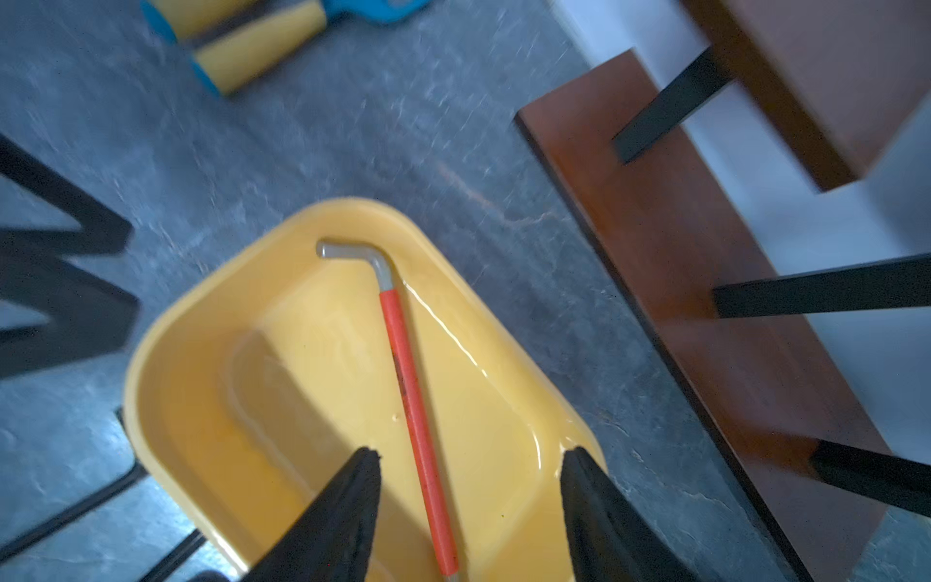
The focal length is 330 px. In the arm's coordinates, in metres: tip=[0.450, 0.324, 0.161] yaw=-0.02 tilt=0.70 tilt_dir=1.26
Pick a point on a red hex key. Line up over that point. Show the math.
Red hex key: pixel (407, 382)
Spot straight below the gripper: (422, 406)
Offset right in the picture ≈ -0.010 m
Offset up in the picture ≈ 0.015 m
Picture right, in the arm's axes = (cos(yaw), sin(yaw)) = (cos(-0.02), sin(-0.02)) = (1.000, -0.020)
Picture up, in the arm's axes = (-sin(yaw), cos(yaw)) = (0.020, 1.000)
Move = offset right * picture right + offset up * picture up = -0.010 * (1.000, -0.020) + 0.015 * (0.020, 1.000) = (-0.010, 0.015) m
Goal = tip + move = (0.450, 0.324) + (-0.010, 0.015) = (0.440, 0.339) m
Distance to move = sqrt((-0.010)^2 + 0.015^2) = 0.018 m
Lined up before the move (within 0.02 m)? 0.018 < 0.02, so yes
